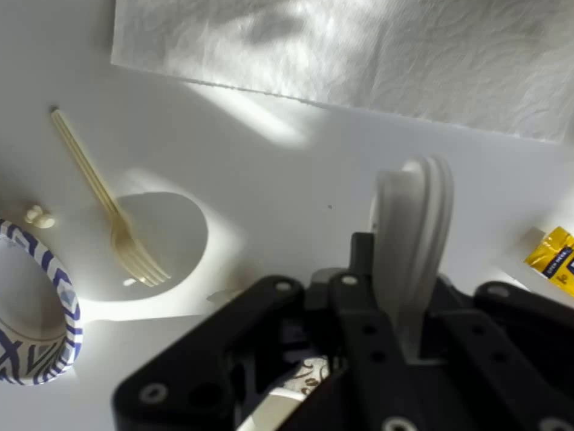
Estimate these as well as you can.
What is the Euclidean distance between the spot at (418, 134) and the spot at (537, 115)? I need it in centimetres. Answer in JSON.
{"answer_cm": 6.3}
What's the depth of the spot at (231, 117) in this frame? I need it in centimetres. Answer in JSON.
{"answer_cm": 30.0}
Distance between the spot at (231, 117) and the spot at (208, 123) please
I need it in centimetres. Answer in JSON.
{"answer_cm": 1.8}
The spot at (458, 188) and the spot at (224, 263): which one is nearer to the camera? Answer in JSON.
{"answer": "spot at (458, 188)"}
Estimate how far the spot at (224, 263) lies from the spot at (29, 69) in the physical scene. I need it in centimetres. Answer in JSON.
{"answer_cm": 20.4}
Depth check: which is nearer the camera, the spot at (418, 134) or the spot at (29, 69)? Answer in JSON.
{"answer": "spot at (418, 134)"}
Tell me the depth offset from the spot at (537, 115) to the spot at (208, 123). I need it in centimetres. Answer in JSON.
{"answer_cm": 6.9}
